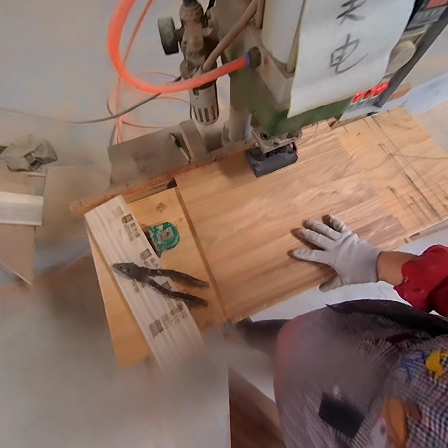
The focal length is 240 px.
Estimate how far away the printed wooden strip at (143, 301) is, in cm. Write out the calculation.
Edge pixels: (102, 204), (183, 355)
True size across the line of sight ≈ 35.3 cm
Size in the image = √((183 - 102)² + (355 - 204)²) = 171 px
Distance from the camera = focal length × true size / size in the image = 240 × 35.3 / 171 = 49.5 cm
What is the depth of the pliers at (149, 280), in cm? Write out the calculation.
Edge pixels: (112, 266), (207, 302)
True size across the line of sight ≈ 20.3 cm
Size in the image = √((207 - 112)² + (302 - 266)²) = 102 px
Distance from the camera = focal length × true size / size in the image = 240 × 20.3 / 102 = 47.8 cm
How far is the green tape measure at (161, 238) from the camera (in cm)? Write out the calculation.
Edge pixels: (151, 244), (178, 231)
True size across the line of sight ≈ 6.4 cm
Size in the image = √((178 - 151)² + (244 - 231)²) = 30 px
Distance from the camera = focal length × true size / size in the image = 240 × 6.4 / 30 = 51.2 cm
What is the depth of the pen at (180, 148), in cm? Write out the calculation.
Edge pixels: (169, 132), (190, 160)
True size across the line of sight ≈ 11.0 cm
Size in the image = √((190 - 169)² + (160 - 132)²) = 35 px
Distance from the camera = focal length × true size / size in the image = 240 × 11.0 / 35 = 75.4 cm
